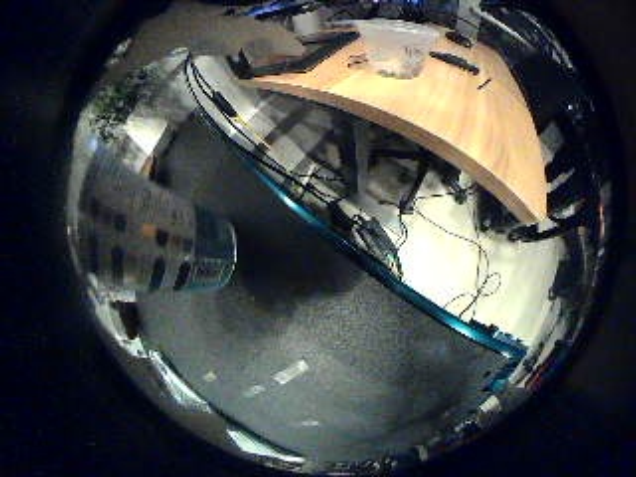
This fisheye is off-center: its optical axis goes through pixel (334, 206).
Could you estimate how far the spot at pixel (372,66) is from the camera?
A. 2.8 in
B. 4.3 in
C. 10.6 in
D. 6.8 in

D.

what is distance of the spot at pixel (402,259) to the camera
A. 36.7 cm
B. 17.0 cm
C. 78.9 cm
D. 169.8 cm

C.

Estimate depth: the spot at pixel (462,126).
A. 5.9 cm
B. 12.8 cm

B.

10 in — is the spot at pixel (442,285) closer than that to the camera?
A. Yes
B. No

B.

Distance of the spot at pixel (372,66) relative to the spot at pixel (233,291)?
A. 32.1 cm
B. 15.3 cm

A.

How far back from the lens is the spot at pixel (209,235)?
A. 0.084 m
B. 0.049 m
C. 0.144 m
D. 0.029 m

A.

